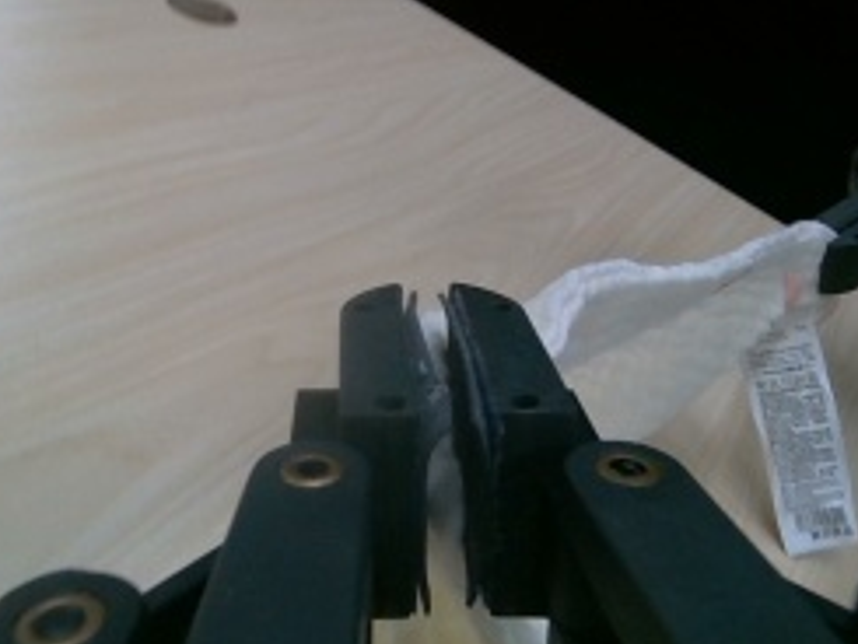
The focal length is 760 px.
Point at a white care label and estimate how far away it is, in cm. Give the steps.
Pixel: (793, 407)
Edges: (764, 446), (839, 429)
Apparent size = sqrt((839 - 764)**2 + (446 - 429)**2) = 77 px
Real size ~ 3.0 cm
Depth = focal length * real size / apparent size = 760 * 3.0 / 77 = 29.6 cm
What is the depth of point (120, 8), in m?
0.47
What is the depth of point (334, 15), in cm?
58.9
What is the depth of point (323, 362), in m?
0.29
